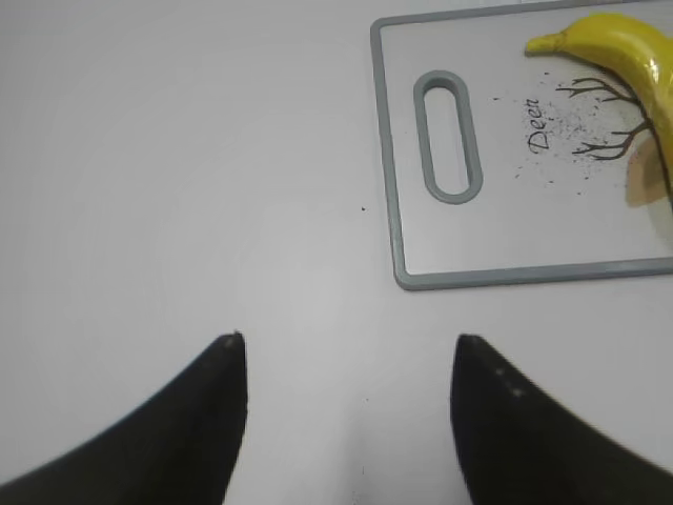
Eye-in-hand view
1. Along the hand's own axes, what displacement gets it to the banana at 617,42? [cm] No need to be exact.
right: 19 / up: 7 / forward: 28
